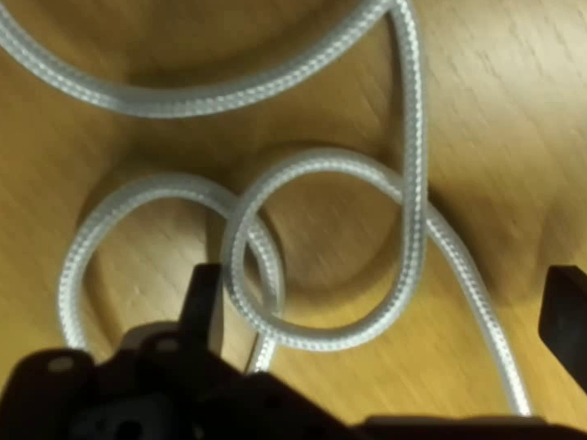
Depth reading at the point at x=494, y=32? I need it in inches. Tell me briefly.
The point at x=494, y=32 has a depth from the camera of 6.1 inches.
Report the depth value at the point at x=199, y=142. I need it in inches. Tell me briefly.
The point at x=199, y=142 has a depth from the camera of 6.4 inches.
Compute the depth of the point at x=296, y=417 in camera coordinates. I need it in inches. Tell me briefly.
From the lens, the point at x=296, y=417 is about 3.5 inches away.
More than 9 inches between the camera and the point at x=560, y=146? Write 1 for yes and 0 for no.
0
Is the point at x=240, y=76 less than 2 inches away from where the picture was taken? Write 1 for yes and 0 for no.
0
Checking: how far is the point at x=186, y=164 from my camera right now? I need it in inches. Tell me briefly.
The point at x=186, y=164 is at a depth of 6.5 inches.
